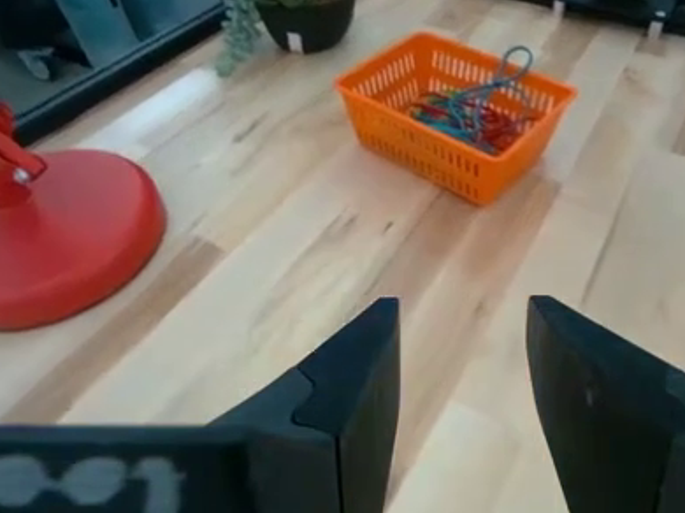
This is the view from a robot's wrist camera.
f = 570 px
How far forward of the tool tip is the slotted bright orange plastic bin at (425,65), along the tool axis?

approximately 41.6 centimeters

